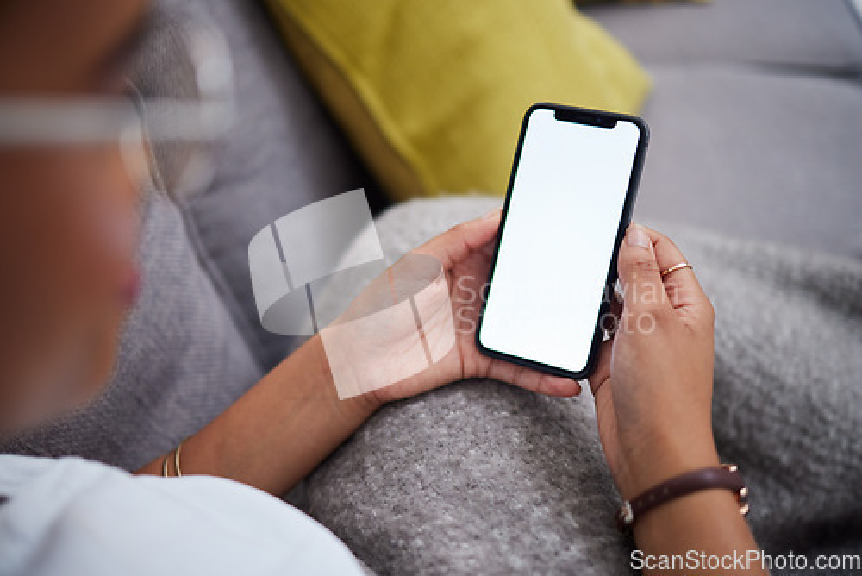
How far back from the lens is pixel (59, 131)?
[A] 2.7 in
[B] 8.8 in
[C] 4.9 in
[B] 8.8 in
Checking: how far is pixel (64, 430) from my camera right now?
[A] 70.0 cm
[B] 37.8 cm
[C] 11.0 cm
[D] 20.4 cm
[B] 37.8 cm
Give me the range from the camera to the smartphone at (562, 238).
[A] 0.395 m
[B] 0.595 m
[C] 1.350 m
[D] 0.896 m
[A] 0.395 m
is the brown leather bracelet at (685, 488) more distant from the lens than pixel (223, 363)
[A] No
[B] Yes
[A] No
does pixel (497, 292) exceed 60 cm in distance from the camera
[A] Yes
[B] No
[B] No
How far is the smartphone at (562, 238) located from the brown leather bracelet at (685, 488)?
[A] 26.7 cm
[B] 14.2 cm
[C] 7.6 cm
[B] 14.2 cm
